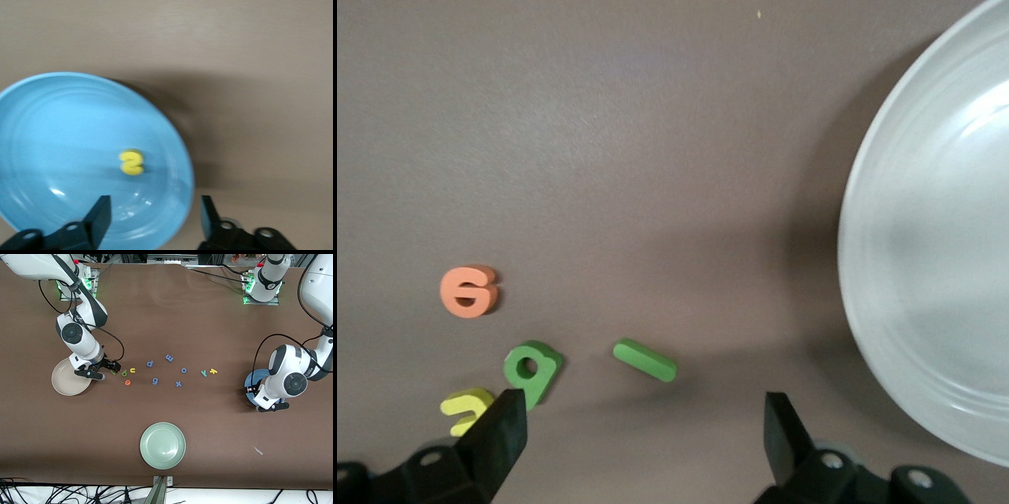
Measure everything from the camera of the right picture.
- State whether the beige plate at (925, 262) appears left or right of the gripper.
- Confirmed: right.
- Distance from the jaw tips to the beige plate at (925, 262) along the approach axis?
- 2.2 cm in the pointing direction.
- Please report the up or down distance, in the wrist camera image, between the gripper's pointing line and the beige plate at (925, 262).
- 5.3 cm up.
